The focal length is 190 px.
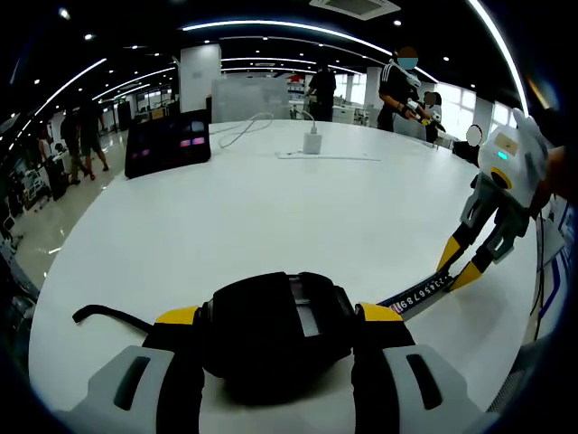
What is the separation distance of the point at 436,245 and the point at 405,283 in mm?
112

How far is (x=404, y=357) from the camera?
1.89 inches

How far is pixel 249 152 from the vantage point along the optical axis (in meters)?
0.468

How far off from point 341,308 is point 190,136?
0.472 meters

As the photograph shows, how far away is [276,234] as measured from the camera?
0.228m

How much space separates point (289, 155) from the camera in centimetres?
45.6

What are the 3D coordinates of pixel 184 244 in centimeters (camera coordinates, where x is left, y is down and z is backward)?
(11.9, 2.8, -20.5)

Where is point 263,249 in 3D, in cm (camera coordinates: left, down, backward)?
(2.4, 3.1, -20.9)

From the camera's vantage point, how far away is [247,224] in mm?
241

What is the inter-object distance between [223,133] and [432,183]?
2.419 feet

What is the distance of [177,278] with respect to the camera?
16.7cm

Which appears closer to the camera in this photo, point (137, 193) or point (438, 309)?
point (438, 309)

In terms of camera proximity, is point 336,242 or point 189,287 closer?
point 189,287

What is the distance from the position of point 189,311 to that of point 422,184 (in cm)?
53.2

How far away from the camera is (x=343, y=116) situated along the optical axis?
327.6cm

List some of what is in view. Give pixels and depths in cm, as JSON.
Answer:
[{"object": "black tape measure case", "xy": [276, 330], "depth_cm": 6.4}]

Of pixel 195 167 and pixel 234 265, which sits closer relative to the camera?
pixel 234 265

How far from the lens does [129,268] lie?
166 mm
